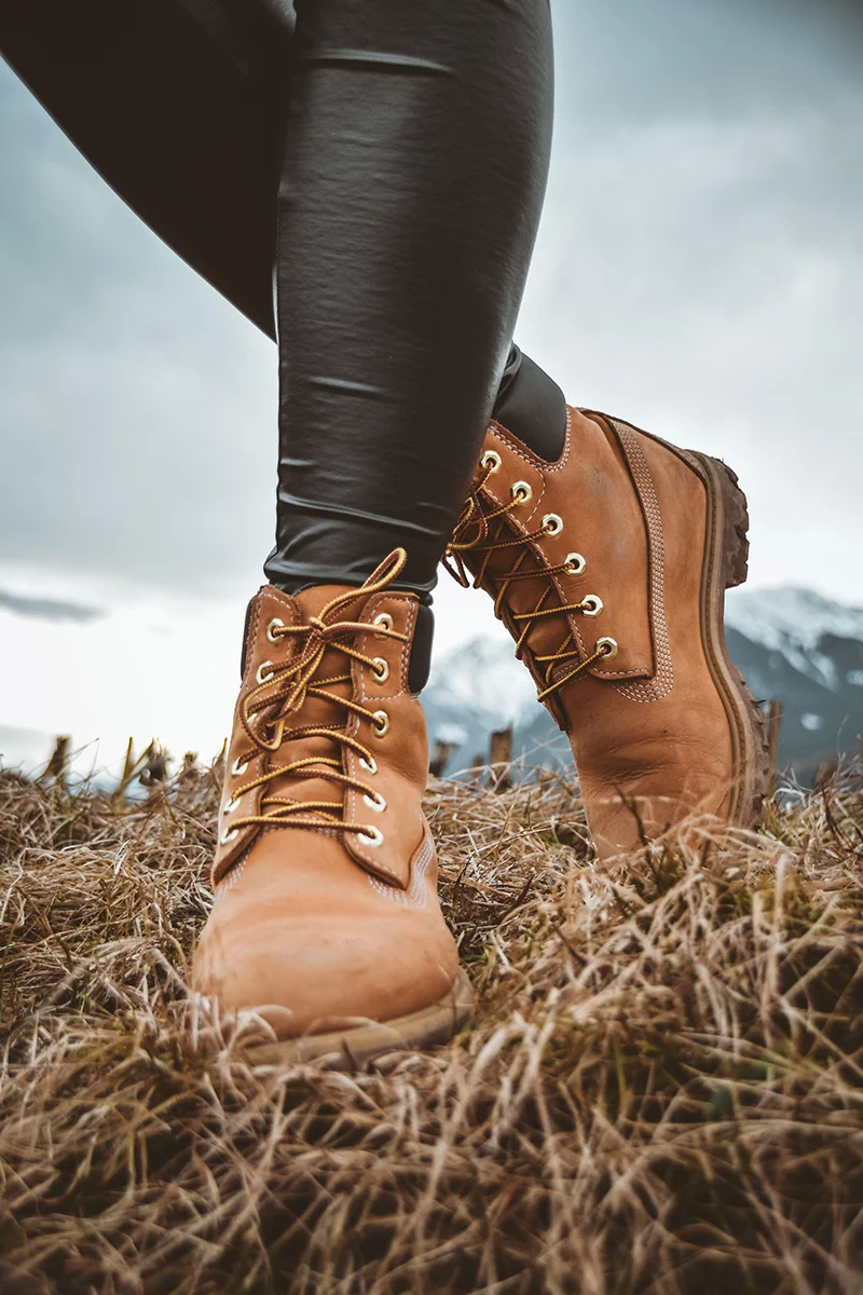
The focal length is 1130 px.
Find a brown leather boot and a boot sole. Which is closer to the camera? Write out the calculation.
Brown leather boot: pixel (329, 834), depth: about 40.7 cm
Boot sole: pixel (713, 637), depth: about 58.0 cm
Depths: 40.7 < 58.0
Answer: brown leather boot
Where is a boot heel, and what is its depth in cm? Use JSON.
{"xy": [733, 525], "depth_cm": 60.9}
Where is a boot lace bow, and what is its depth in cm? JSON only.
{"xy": [290, 701], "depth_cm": 42.9}
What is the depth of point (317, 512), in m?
0.42
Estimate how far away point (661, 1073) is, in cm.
30.4
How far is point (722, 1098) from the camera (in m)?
0.29
